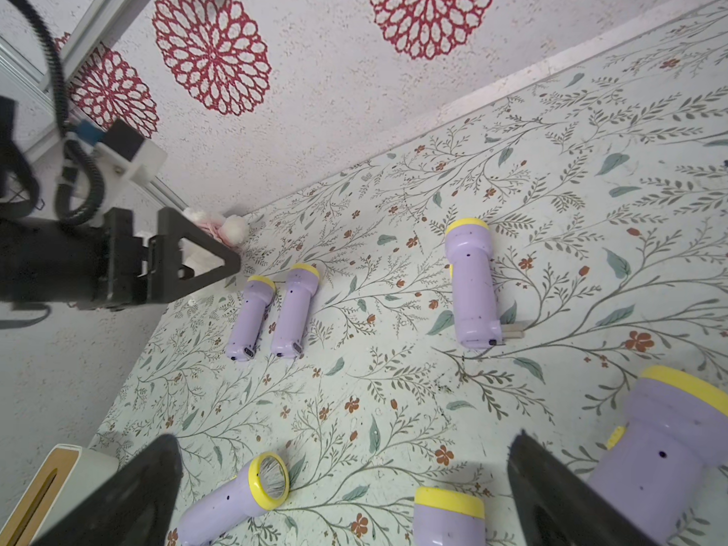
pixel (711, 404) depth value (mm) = 185
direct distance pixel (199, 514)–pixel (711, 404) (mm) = 403
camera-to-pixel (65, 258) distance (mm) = 214
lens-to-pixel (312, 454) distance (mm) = 340
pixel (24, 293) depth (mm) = 203
